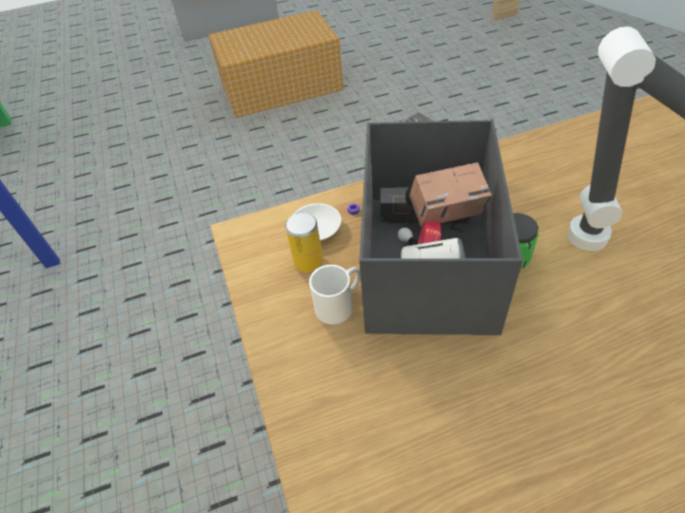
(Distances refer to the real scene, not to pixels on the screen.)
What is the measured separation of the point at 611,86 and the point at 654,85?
0.200ft

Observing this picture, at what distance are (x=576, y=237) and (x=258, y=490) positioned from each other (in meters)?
1.279

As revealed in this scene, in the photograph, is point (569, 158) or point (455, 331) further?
point (569, 158)

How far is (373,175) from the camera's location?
3.924ft

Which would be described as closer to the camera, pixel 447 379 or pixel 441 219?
pixel 447 379

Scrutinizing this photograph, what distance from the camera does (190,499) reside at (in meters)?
1.717

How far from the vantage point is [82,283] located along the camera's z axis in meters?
2.367

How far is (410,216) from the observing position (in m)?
1.168

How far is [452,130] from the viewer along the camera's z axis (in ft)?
3.575

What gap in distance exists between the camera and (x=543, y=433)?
2.826ft

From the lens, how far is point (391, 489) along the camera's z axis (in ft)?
2.700

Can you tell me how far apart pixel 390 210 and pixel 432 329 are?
298 millimetres

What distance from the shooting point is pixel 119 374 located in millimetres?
2044

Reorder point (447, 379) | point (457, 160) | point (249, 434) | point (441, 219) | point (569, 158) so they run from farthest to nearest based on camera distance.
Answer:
point (249, 434), point (569, 158), point (457, 160), point (441, 219), point (447, 379)

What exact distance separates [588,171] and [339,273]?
2.292 ft

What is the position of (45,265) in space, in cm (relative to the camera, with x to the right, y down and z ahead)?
(-136.6, 4.1, 242.5)

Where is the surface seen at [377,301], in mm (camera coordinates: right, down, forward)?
(62, 81, 931)
